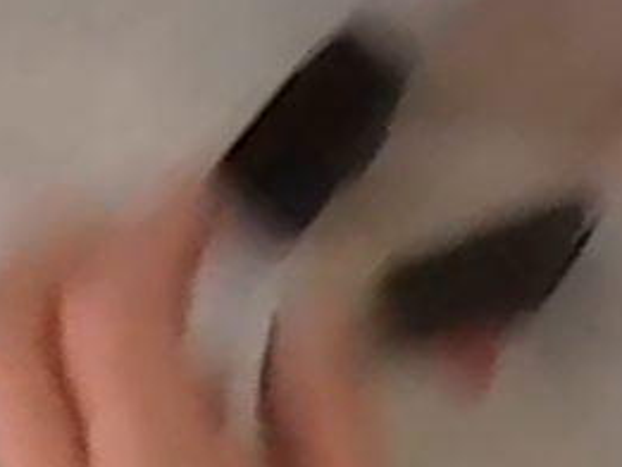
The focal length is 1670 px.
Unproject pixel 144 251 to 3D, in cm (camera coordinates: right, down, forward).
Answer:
(-3.0, 0.3, 31.0)

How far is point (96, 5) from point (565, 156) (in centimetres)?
11.4

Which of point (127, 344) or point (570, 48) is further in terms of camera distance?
point (570, 48)

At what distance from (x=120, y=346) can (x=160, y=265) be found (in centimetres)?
1.8

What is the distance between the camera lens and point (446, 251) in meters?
0.357

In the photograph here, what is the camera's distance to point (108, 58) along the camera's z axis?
0.388m

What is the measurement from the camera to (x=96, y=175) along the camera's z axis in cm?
38.1

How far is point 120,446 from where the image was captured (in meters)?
0.297

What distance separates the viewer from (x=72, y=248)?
0.305m

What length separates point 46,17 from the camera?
0.391 m

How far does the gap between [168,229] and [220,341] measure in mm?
47

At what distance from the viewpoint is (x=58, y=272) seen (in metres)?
0.302

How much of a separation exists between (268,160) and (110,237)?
0.206 ft

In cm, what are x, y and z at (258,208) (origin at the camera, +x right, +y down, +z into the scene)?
(-1.1, -0.5, 36.2)

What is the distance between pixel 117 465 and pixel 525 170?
12.0 centimetres

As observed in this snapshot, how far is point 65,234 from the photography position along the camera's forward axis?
30.6 centimetres

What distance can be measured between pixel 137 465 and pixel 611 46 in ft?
0.490

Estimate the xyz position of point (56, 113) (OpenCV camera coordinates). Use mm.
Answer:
(-58, -27, 385)

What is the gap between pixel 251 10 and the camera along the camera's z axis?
39.2 cm
